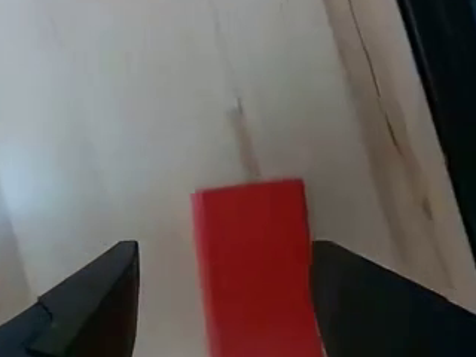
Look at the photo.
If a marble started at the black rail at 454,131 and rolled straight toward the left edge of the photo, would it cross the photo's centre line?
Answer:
yes
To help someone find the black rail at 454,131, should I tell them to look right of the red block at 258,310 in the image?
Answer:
yes
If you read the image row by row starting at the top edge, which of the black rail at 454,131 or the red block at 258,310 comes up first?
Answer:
the black rail
